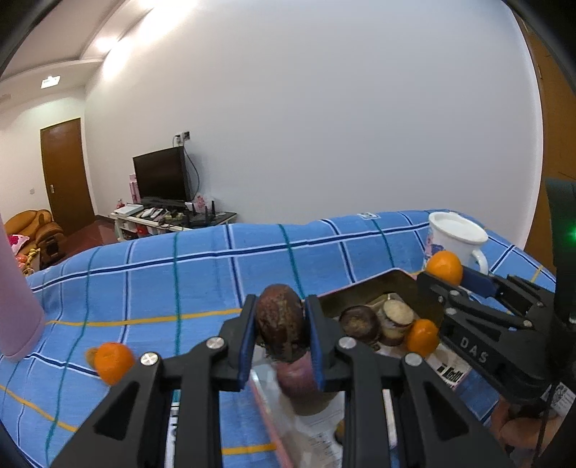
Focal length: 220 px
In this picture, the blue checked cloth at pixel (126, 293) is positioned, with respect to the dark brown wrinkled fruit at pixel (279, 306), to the left.
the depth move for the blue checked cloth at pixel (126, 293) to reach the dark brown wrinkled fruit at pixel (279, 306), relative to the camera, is closer
